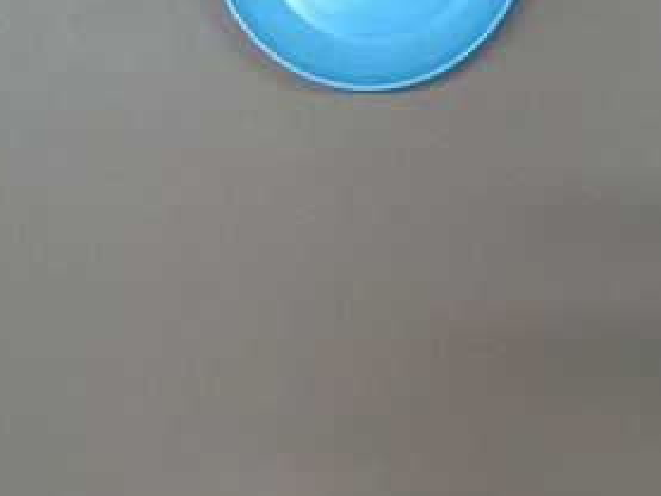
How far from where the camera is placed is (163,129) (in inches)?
24.35

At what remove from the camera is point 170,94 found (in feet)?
2.015

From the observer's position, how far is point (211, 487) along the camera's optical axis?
0.659m

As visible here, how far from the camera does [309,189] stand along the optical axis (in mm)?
620

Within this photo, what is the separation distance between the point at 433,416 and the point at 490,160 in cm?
18.0

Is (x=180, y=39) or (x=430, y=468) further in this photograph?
(x=430, y=468)

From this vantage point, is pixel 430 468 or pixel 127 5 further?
pixel 430 468

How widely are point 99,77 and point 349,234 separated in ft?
0.643

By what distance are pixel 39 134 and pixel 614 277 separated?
1.305ft

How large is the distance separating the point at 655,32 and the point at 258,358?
0.342 meters

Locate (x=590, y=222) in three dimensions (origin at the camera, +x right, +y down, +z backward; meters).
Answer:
(0.174, -0.017, -0.613)

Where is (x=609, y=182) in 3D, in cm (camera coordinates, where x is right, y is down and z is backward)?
(18.6, -4.4, -60.8)

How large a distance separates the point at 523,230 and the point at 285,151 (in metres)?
0.168

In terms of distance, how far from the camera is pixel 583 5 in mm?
591

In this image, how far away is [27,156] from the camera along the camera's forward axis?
0.626 metres

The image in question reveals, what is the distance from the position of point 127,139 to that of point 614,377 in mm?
368

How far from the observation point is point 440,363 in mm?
635

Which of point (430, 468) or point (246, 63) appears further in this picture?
point (430, 468)

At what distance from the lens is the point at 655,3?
1.929ft

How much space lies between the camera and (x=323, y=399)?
643mm

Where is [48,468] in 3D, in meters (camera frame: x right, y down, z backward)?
(-0.199, 0.156, -0.662)
